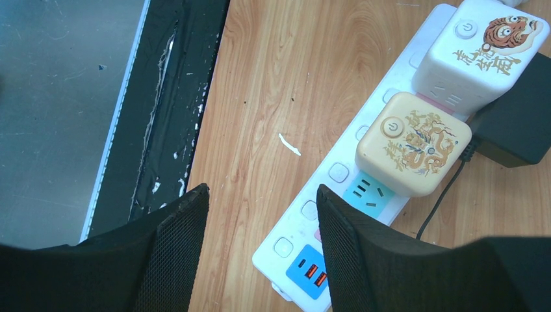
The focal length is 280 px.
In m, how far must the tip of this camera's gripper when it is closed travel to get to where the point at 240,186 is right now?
0.160

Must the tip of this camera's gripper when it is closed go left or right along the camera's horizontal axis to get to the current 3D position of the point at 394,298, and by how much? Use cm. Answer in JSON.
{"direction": "right", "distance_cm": 3.1}

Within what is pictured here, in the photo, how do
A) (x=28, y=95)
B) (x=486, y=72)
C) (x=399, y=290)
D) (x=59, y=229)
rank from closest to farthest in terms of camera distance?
(x=399, y=290)
(x=486, y=72)
(x=59, y=229)
(x=28, y=95)

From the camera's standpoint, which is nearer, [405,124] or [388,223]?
[405,124]

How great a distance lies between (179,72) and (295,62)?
0.492ft

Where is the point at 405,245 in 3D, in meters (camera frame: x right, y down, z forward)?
(0.033, 0.023, 0.070)

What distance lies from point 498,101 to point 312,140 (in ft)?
0.511

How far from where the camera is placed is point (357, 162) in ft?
0.700

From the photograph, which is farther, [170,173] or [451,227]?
[170,173]

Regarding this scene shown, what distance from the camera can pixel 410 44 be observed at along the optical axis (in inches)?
10.11

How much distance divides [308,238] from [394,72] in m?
0.170

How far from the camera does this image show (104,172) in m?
0.354

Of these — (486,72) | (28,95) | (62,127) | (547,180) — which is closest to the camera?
(486,72)

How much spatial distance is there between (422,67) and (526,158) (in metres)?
0.093

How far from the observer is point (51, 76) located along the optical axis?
416 mm

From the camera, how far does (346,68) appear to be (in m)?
0.300

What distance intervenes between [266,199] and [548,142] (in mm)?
228

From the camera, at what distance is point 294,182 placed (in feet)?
0.955

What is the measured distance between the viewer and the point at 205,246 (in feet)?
0.994

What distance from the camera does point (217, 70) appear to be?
1.123 feet

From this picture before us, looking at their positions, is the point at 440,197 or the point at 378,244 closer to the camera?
the point at 378,244

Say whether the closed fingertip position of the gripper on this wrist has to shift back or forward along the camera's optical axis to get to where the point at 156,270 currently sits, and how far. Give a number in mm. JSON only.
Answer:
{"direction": "back", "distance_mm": 67}

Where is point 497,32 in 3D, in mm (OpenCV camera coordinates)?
(149, -81, 183)

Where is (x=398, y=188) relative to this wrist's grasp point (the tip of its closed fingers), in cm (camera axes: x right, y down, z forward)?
(9.3, 0.4, 4.4)

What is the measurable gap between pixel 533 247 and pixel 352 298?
0.056 metres

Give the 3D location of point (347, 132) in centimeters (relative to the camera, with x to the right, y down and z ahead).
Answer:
(6.8, -2.0, 25.7)

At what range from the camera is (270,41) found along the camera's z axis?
331 millimetres
